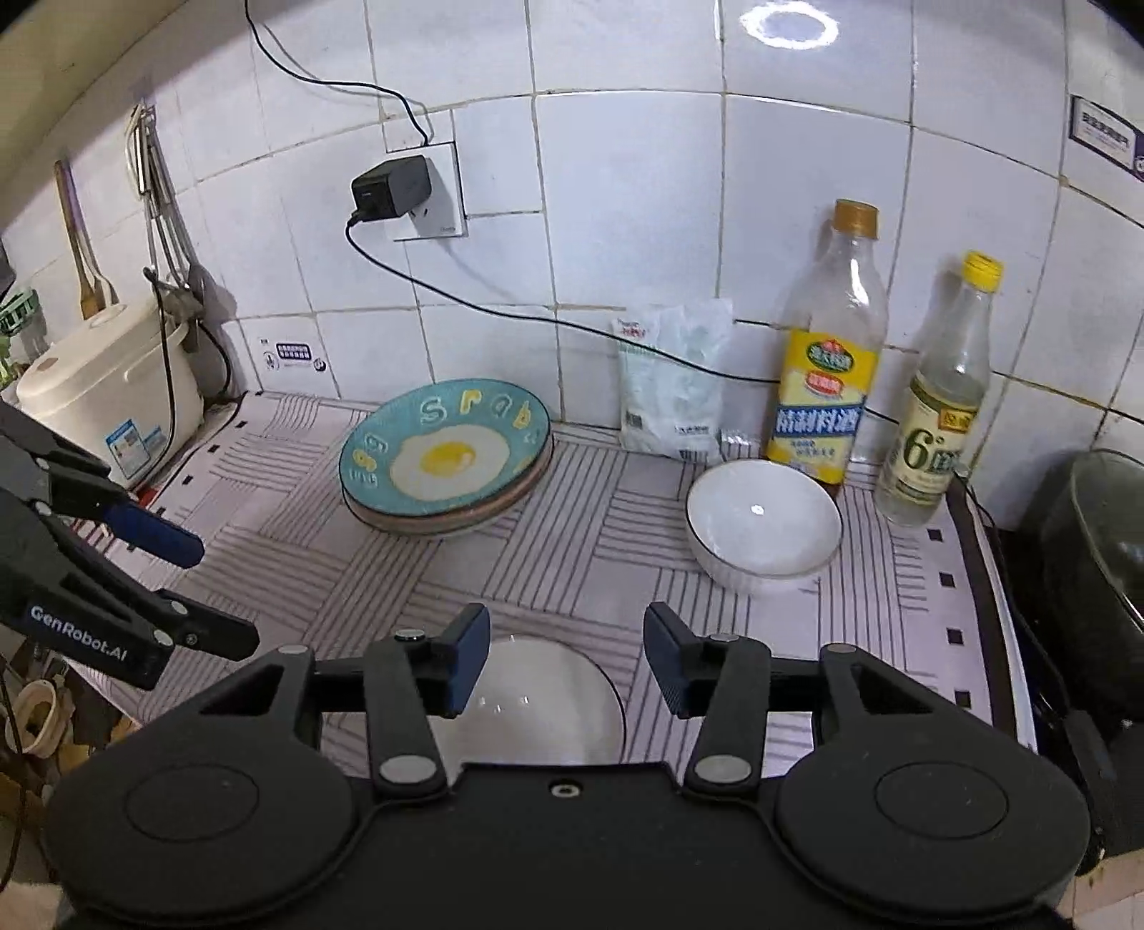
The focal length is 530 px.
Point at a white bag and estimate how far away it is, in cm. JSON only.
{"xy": [673, 387], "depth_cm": 43.9}
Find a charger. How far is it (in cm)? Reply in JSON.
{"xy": [390, 188], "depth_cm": 36.2}
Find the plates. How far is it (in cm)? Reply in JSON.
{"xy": [447, 455], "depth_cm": 49.0}
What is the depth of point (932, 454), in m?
0.352
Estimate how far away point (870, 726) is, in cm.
5.9
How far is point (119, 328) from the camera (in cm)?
46.4
